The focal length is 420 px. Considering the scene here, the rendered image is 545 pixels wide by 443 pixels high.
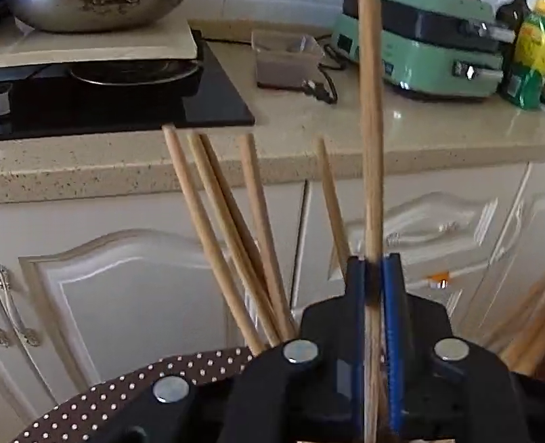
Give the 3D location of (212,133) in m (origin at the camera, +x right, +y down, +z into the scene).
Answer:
(-0.069, -0.096, 0.462)

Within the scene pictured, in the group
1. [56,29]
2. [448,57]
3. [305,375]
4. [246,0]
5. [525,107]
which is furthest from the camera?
[246,0]

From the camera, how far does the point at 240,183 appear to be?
17.34 inches

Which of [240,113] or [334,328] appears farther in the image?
[240,113]

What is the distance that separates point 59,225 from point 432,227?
1.678ft

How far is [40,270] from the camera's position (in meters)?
0.442

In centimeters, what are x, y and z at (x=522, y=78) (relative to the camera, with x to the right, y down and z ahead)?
(49.7, -28.3, 69.5)

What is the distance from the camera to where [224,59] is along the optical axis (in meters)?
0.720

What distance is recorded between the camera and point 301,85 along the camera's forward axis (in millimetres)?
604

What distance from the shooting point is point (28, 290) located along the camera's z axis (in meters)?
0.450

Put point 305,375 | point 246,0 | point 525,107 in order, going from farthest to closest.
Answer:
1. point 246,0
2. point 525,107
3. point 305,375

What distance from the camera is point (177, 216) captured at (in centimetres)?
45.2

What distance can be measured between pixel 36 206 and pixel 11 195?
0.032 meters

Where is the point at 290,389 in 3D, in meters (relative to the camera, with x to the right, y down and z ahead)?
(0.002, 0.032, 0.076)

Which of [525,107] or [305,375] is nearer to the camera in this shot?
[305,375]

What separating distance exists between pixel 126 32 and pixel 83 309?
14.33 inches

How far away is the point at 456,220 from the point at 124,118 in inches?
19.81

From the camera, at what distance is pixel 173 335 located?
0.567 meters

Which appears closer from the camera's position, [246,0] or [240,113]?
[240,113]

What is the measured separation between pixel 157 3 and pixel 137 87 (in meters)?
0.119

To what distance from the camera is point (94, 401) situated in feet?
0.919

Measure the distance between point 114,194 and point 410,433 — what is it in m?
0.390

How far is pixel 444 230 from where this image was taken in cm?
61.5
